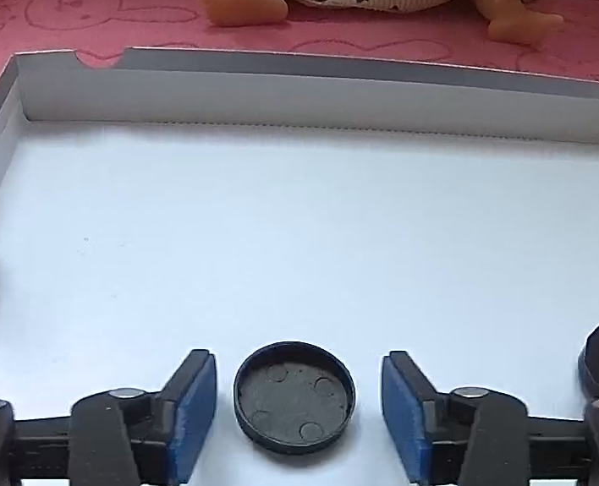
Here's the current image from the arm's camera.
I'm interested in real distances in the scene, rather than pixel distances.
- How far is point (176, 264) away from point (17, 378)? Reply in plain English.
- Just about 6.6 cm.
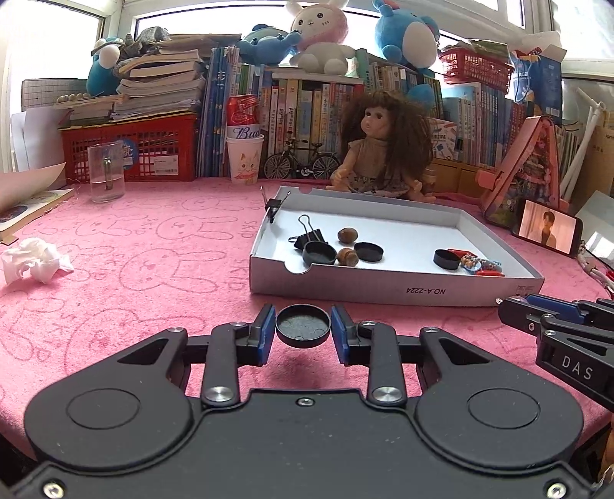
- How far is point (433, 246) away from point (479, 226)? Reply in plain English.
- Just about 9.4 cm.
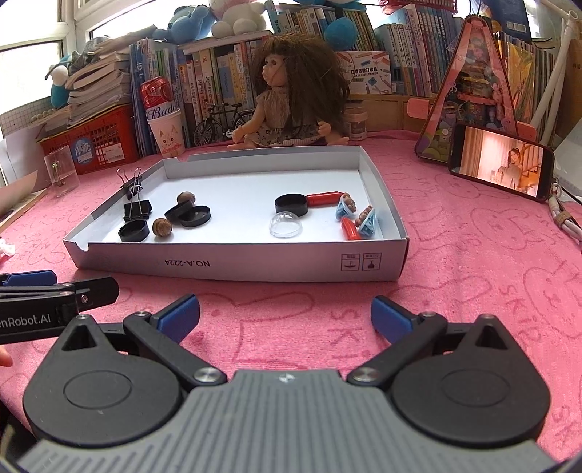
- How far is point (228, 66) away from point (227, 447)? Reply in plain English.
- Just about 66.2 cm.
